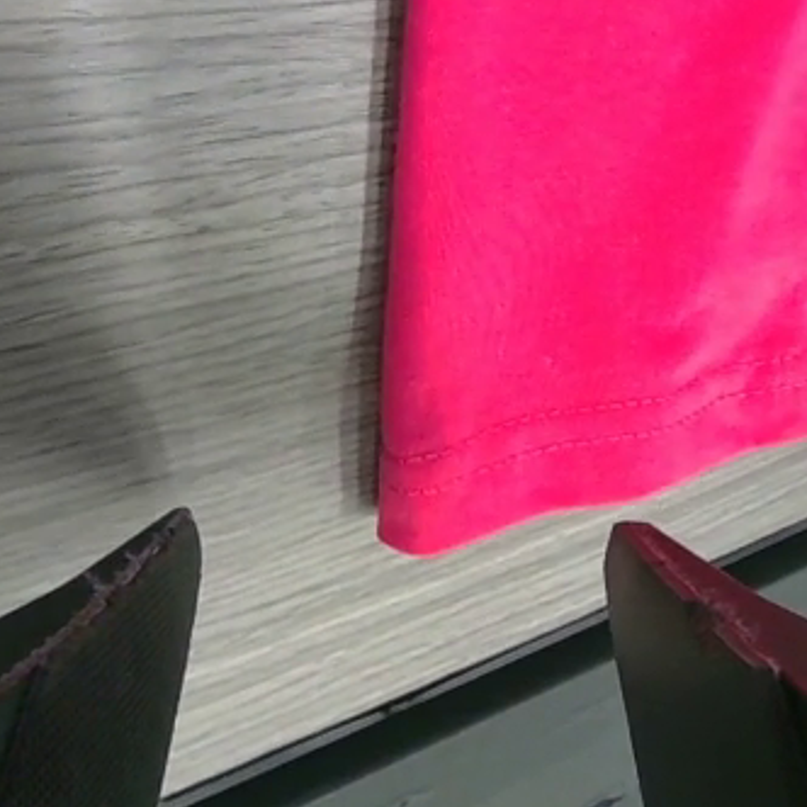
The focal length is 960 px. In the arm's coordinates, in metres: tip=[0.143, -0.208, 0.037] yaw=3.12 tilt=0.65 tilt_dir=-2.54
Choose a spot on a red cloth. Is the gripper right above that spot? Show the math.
Red cloth: pixel (771, 115)
Where the gripper would land: (329, 452)
Gap right in the image ≈ 0.085 m
Gap up in the image ≈ 0.052 m
Image right, in the arm's axes = (cos(yaw), sin(yaw)) = (cos(3.12), sin(3.12)) = (-1.000, 0.022)
Image up, in the arm's axes = (-sin(yaw), cos(yaw)) = (-0.022, -1.000)
Move = gap right · image right + gap up · image up = 0.085 · (-1.000, 0.022) + 0.052 · (-0.022, -1.000) = (-0.086, -0.050) m
Goal = tip + move = (0.143, -0.208) + (-0.086, -0.050) = (0.057, -0.258) m
Distance to move = √((-0.086)² + (-0.050)²) = 0.099 m
Lined up (within 0.02 m)? 0.099 ≥ 0.02, so no
